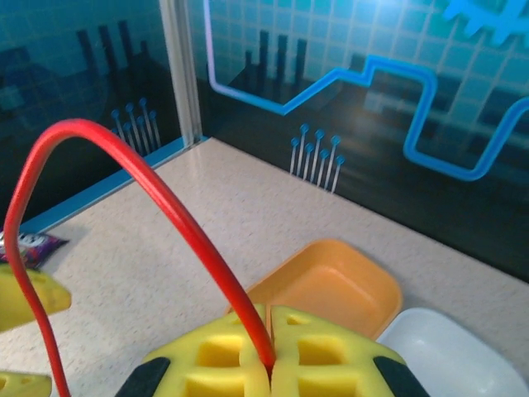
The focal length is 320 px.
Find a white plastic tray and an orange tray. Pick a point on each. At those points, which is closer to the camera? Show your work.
White plastic tray: at (455, 365), depth ≈ 43.6 cm
Orange tray: at (329, 281), depth ≈ 54.0 cm
Depths: 43.6 < 54.0
Closer: white plastic tray
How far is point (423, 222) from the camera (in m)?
0.621
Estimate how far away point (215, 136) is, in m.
0.867
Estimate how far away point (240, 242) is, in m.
0.604
